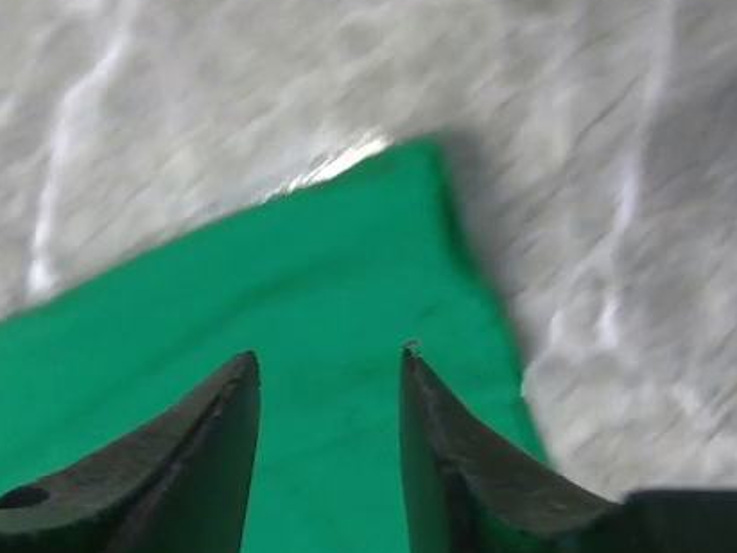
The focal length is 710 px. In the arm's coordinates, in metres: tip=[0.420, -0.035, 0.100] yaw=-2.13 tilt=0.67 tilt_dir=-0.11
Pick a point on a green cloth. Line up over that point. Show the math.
Green cloth: at (339, 272)
Where the gripper would land: (428, 268)
Gap right in the image ≈ -0.031 m
Gap up in the image ≈ -0.004 m
Image right, in the arm's axes = (cos(yaw), sin(yaw)) = (cos(-2.13), sin(-2.13)) = (-0.531, -0.848)
Image up, in the arm's axes = (-sin(yaw), cos(yaw)) = (0.848, -0.531)
Move = gap right × image right + gap up × image up = -0.031 × (-0.531, -0.848) + (-0.004) × (0.848, -0.531) = (0.013, 0.028) m
New position = tip + move = (0.420, -0.035) + (0.013, 0.028) = (0.433, -0.007) m
Length of the move = √(0.013² + 0.028²) = 0.031 m
Lined up already (within 0.02 m)? 0.031 ≥ 0.02, so no
